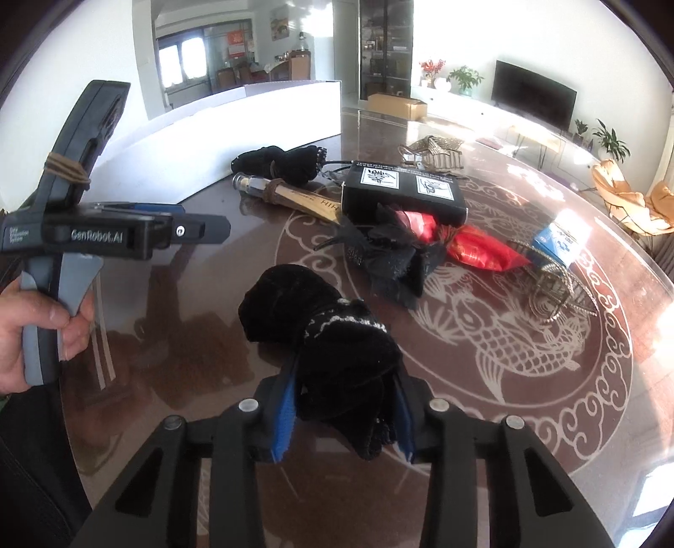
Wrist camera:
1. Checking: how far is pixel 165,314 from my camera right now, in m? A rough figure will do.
0.16 metres
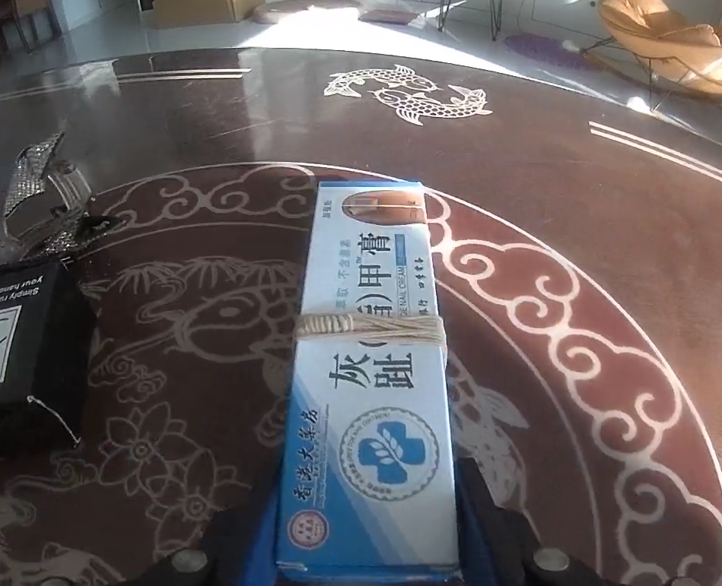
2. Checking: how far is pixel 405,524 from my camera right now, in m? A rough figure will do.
0.10 metres
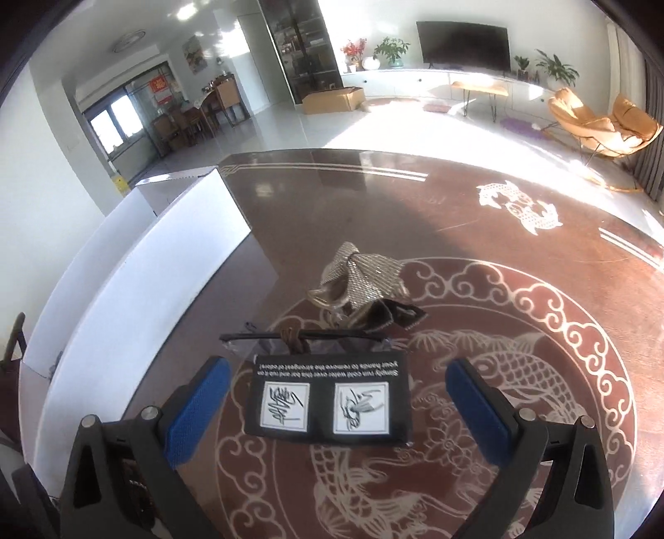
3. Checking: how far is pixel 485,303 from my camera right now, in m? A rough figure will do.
0.18 metres
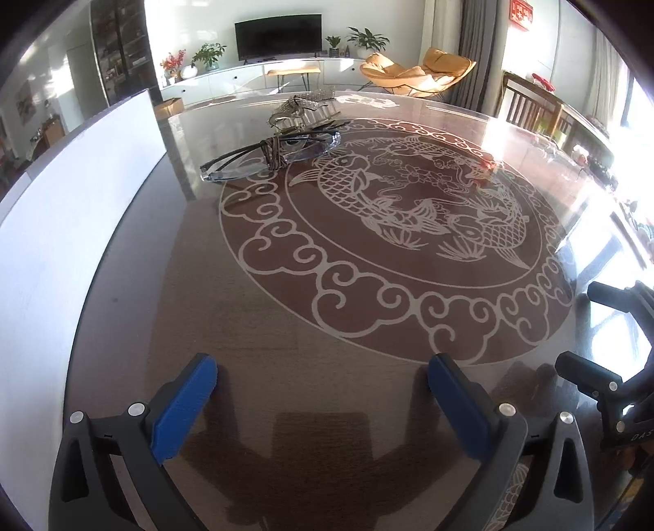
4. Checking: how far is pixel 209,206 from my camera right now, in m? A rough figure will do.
0.19 metres
